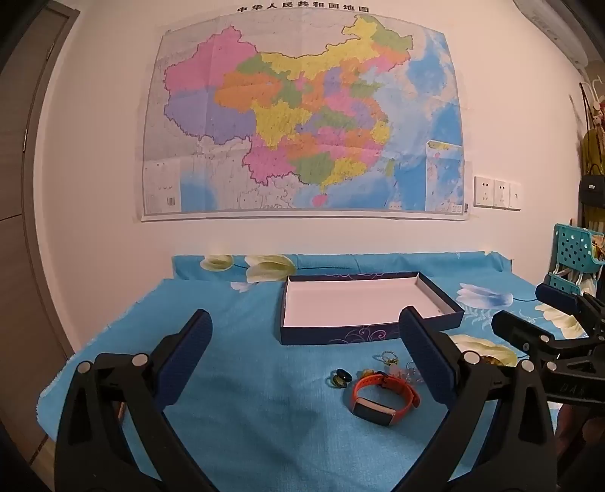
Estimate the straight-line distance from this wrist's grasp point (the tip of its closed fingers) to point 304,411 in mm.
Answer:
152

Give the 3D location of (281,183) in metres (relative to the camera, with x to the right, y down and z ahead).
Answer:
(-0.054, -0.140, 0.532)

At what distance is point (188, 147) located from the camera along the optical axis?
0.51m

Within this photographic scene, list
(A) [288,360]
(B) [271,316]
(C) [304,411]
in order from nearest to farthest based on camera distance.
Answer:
(C) [304,411]
(A) [288,360]
(B) [271,316]

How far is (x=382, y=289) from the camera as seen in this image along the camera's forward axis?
0.47 meters

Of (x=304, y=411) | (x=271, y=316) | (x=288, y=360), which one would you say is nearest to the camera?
(x=304, y=411)

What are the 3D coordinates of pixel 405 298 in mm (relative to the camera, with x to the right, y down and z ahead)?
(203, 109, 427)

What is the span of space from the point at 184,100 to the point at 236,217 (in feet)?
1.19

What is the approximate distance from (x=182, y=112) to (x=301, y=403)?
26.30 inches

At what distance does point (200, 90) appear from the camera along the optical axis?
468mm

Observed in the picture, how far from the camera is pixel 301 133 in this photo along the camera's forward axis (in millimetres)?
500

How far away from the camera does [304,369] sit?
0.851 ft

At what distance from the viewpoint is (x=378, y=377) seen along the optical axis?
223 millimetres

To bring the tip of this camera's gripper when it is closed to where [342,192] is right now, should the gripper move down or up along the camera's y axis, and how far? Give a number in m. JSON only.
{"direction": "up", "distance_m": 0.155}

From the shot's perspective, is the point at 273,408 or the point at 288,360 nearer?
the point at 273,408

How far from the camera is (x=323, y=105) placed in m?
0.48

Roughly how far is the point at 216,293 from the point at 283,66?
0.56m

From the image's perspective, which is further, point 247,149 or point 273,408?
point 247,149

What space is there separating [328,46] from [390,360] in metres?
0.69

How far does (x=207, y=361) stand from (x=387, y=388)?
22.5 cm

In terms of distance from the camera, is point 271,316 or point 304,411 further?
point 271,316

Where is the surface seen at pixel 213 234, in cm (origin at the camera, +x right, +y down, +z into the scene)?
(-23.0, -2.5, 55.9)

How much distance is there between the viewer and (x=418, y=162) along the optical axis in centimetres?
51.6

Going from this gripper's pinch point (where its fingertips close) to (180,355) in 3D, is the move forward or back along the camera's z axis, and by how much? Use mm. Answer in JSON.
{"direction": "back", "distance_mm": 57}

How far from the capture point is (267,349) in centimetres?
29.5

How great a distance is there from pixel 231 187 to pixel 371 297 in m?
0.40

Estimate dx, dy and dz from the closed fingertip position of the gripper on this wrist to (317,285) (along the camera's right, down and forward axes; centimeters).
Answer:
(2.7, 5.2, 34.4)
